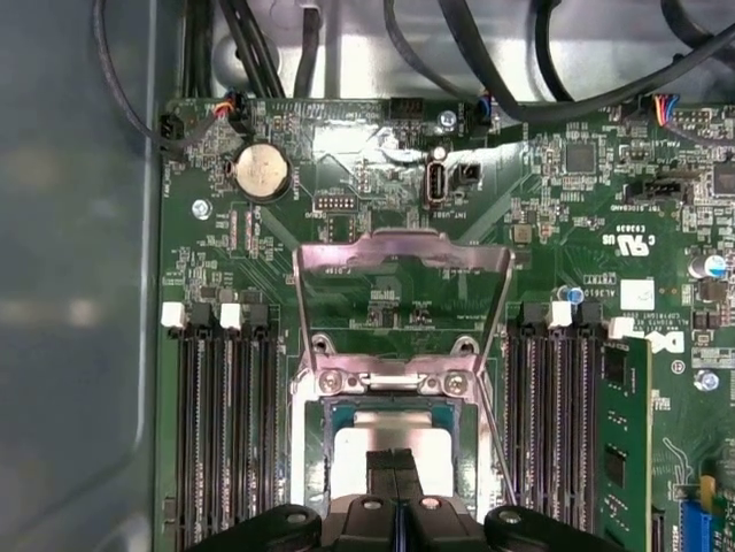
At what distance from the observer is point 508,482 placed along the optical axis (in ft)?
0.559

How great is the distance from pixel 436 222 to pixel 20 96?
5.16 inches

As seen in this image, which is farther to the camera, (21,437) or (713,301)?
(713,301)

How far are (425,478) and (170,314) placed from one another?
4.21 inches

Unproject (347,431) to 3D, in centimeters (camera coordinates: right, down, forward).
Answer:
(-0.6, 5.5, 16.5)

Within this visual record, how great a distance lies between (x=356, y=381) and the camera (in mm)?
170

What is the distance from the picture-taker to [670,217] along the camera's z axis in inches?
6.90

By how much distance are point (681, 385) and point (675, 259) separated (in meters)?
0.049

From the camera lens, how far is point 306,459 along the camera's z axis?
0.562 feet

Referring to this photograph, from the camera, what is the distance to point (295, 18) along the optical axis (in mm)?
195

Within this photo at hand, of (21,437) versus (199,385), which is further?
(199,385)

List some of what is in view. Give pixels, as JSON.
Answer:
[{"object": "cover", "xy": [402, 244]}]

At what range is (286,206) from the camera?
176mm

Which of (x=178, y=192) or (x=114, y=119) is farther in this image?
(x=178, y=192)

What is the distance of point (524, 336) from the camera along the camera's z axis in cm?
16.3

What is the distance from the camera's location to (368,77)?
19.2cm

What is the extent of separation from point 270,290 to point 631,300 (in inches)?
5.46

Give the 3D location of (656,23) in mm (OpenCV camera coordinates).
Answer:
(123, -109, 191)
